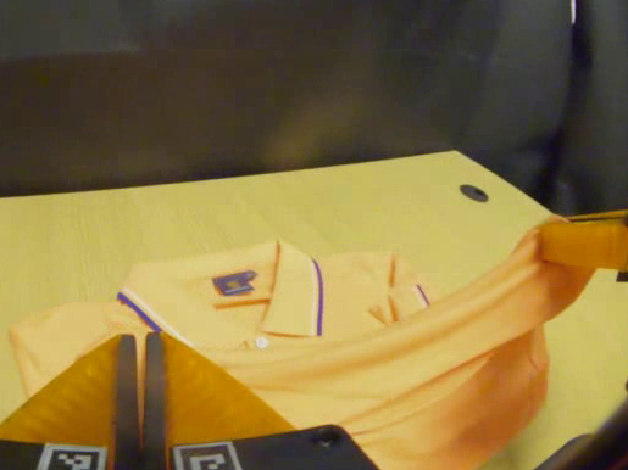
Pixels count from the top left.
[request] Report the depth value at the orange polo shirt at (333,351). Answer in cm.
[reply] Roughly 27.7 cm.
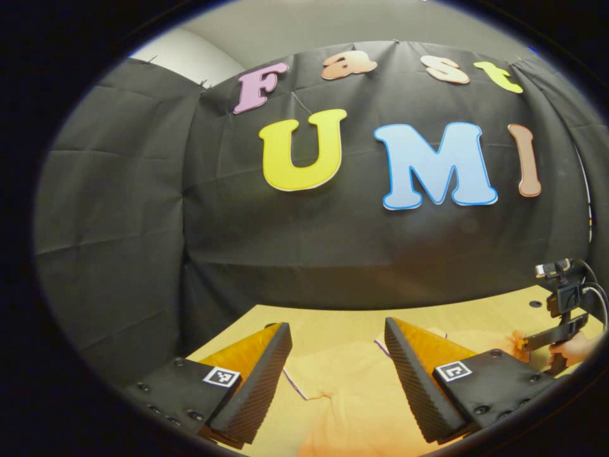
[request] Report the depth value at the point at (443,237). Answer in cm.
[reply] Roughly 52.2 cm.
